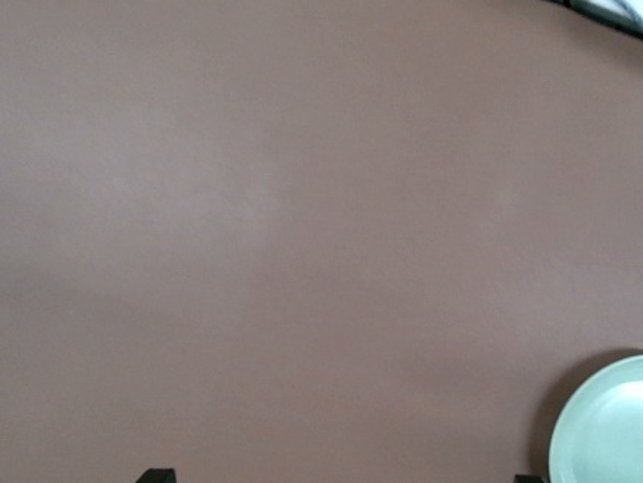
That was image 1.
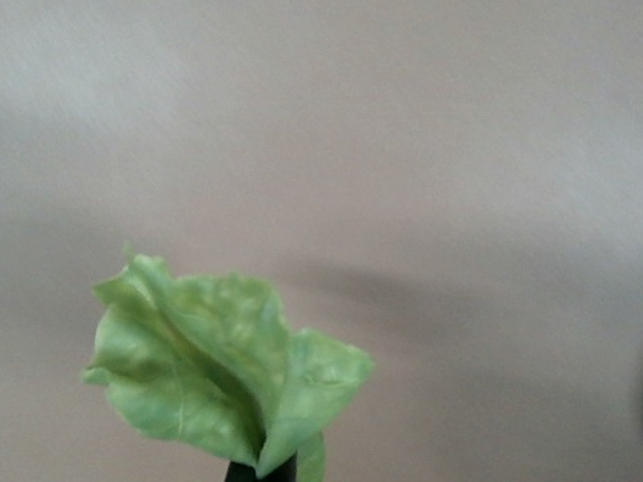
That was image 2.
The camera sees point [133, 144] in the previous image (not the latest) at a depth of 54.9 centimetres.
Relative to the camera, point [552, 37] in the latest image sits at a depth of 29.4 centimetres.
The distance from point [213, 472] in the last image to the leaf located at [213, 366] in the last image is 22.2 centimetres.
